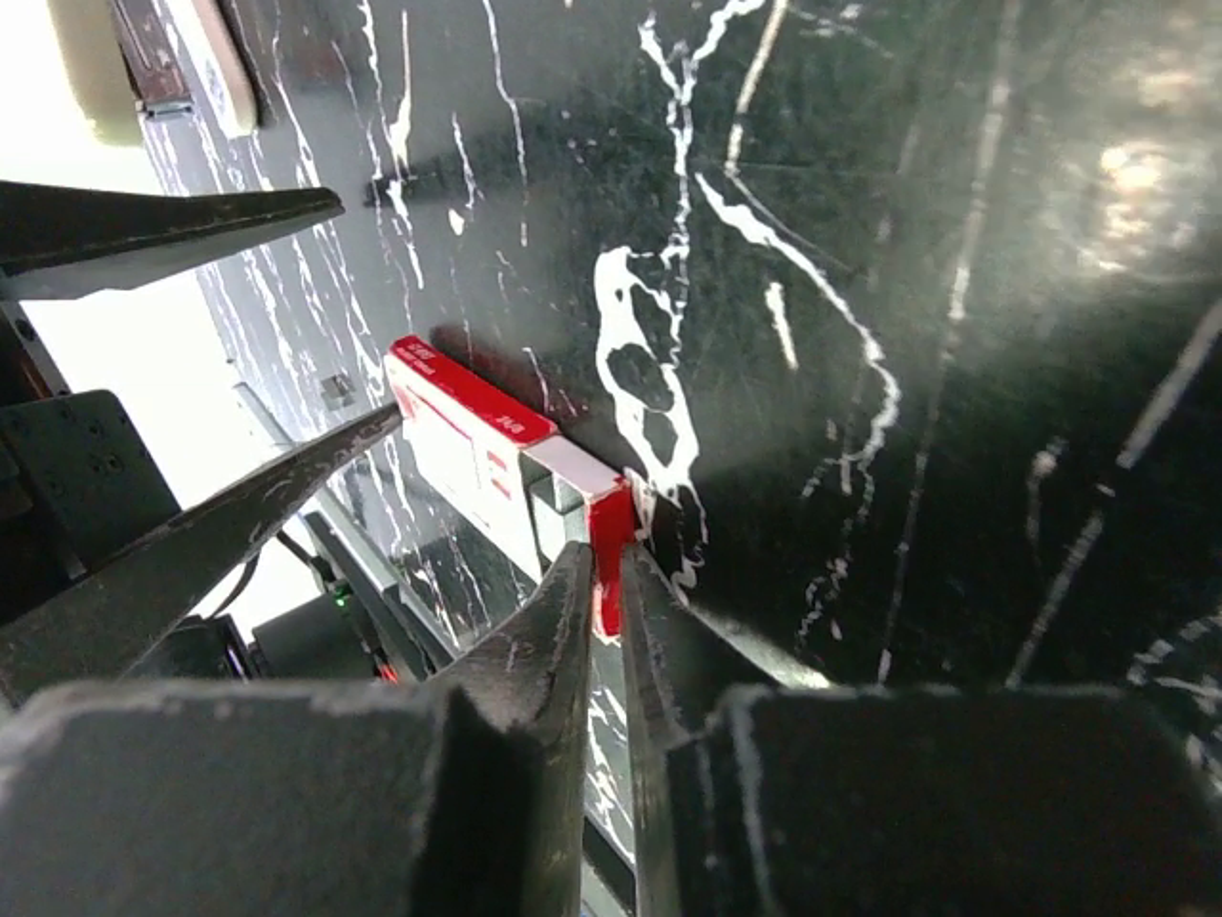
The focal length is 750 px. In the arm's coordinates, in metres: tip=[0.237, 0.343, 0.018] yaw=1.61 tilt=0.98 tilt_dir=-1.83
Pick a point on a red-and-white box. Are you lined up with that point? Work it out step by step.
Red-and-white box: pixel (493, 457)
Where the gripper would land, going straight down: (609, 564)
Gap right in the image ~ -0.034 m
Gap up in the image ~ 0.010 m
Image right, in the arm's axes = (cos(yaw), sin(yaw)) = (cos(1.61), sin(1.61)) = (-0.039, 0.999)
Image up, in the arm's axes = (-sin(yaw), cos(yaw)) = (-0.999, -0.039)
Move = gap right * image right + gap up * image up = -0.034 * (-0.039, 0.999) + 0.010 * (-0.999, -0.039) = (-0.009, -0.034) m
Target = tip + move = (0.237, 0.343) + (-0.009, -0.034) = (0.228, 0.309) m
Length of the move = sqrt((-0.009)**2 + (-0.034)**2) = 0.035 m
Lined up (within 0.02 m)? 0.035 >= 0.02, so no
